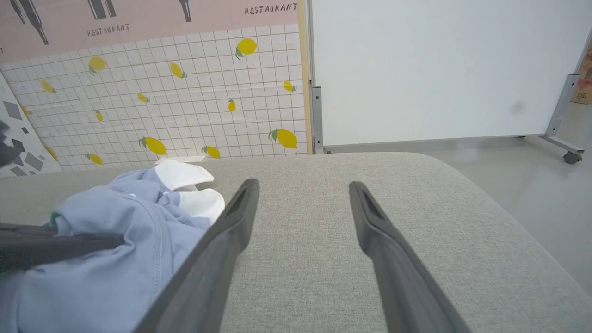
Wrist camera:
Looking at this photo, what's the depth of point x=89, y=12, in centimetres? 70.2 centimetres
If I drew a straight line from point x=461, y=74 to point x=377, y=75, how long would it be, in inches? 13.1 inches
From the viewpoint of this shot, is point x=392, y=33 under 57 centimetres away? no
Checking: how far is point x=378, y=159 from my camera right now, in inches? 16.5 inches
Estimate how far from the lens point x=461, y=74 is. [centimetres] 88.9 centimetres
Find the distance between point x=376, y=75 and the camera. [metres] 0.911 metres
